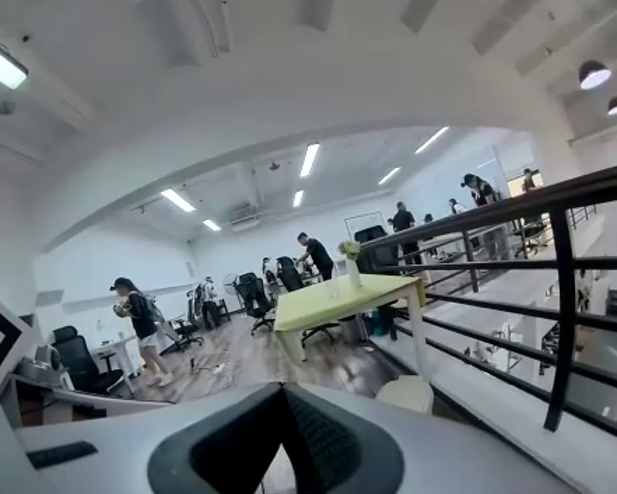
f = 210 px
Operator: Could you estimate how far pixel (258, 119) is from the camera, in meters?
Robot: 1.849 m
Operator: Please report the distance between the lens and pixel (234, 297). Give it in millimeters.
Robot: 5397 mm
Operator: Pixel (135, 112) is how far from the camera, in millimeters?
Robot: 1595 mm
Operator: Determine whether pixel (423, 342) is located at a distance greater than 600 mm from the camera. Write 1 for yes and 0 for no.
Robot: 1
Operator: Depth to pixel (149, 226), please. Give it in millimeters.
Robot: 4413 mm
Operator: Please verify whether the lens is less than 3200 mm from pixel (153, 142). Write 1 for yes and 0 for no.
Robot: 1
